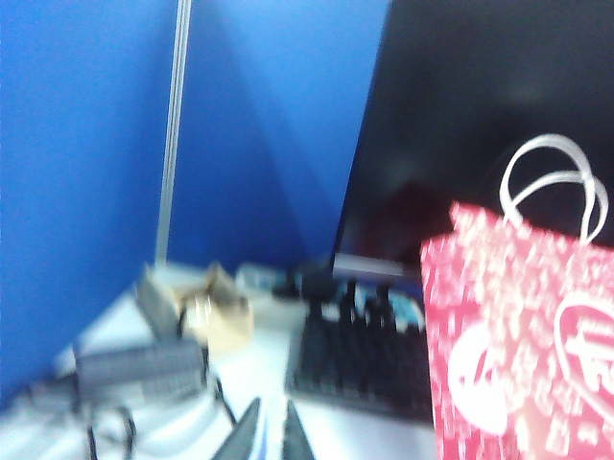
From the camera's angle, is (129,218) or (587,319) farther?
(129,218)

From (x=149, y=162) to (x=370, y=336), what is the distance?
1.170 feet

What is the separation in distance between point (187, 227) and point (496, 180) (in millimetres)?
434

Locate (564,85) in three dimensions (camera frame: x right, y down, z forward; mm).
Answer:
(230, -135, 404)

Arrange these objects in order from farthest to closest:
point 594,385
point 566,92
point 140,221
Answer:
point 140,221
point 566,92
point 594,385

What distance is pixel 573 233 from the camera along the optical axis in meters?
0.456

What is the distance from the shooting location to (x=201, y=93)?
59.0cm

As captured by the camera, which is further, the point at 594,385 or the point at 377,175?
the point at 377,175

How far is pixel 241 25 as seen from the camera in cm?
56.3

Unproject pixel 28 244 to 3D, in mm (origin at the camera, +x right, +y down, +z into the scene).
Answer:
(-232, 11, 354)

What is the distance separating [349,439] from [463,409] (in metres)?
0.119

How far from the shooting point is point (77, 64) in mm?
374

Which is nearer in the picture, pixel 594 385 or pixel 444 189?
pixel 594 385

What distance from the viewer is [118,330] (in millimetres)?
492

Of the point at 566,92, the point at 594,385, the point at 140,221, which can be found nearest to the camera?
the point at 594,385

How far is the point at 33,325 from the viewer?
0.379 metres

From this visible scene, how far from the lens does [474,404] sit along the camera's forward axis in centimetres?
32.7

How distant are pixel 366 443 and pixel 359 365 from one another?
0.260 feet

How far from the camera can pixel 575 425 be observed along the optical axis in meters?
0.275

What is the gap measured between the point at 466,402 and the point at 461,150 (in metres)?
0.225

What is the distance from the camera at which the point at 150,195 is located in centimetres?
59.3

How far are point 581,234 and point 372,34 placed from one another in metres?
0.347

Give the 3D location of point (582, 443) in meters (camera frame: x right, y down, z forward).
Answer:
(0.164, 0.131, 0.267)
